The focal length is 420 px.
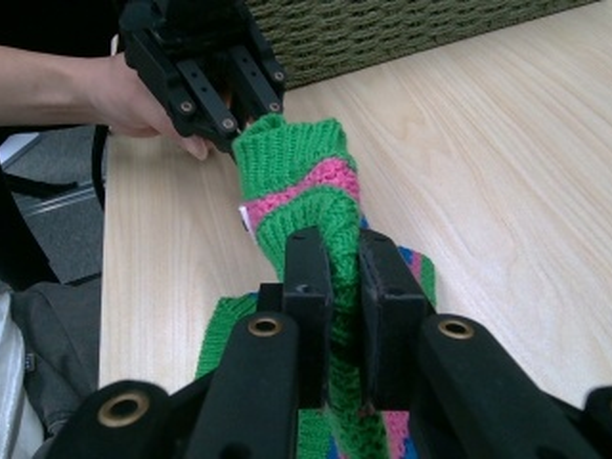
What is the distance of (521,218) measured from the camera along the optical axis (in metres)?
0.257

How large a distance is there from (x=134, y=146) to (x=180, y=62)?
16.6 cm

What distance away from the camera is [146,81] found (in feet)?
0.745

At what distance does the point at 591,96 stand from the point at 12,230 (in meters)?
0.593

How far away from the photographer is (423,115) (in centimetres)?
32.9

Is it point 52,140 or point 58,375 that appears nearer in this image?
point 58,375

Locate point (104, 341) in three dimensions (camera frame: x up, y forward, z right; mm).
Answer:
(-68, 248, -122)

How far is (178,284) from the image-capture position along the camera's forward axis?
266 millimetres

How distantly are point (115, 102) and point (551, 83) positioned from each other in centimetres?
32.9

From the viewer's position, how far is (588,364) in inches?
7.93

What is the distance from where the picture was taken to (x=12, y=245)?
490mm

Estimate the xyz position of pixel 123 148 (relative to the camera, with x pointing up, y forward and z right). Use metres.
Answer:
(0.073, 0.365, -0.163)

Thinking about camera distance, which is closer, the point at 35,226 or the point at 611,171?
the point at 611,171

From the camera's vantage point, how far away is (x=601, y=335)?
0.209 metres

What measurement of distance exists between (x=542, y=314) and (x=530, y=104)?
0.178 m

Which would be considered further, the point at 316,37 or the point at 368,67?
the point at 368,67

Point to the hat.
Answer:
[301, 182]

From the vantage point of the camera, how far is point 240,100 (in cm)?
25.1
